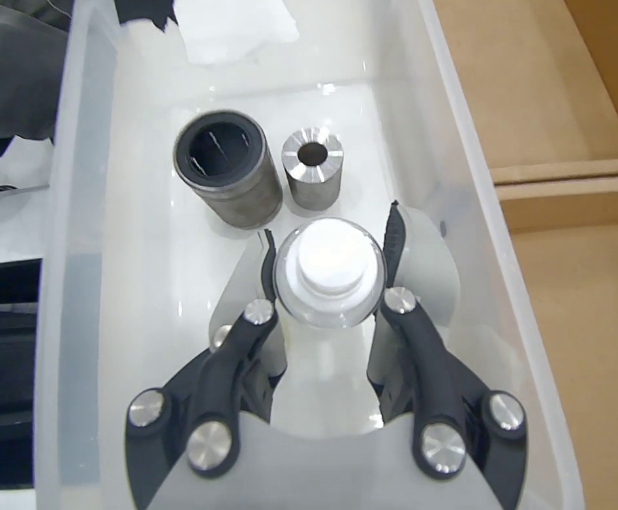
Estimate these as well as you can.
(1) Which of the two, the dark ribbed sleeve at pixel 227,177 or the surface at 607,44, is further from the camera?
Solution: The surface at 607,44
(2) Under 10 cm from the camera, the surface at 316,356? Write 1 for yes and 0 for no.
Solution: 0
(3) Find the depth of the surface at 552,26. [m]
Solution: ~0.252 m
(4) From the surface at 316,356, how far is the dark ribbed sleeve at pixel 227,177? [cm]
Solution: ~12.8 cm
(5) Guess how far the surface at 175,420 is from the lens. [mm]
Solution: ~75 mm
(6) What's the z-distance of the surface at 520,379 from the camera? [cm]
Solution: ~11.8 cm
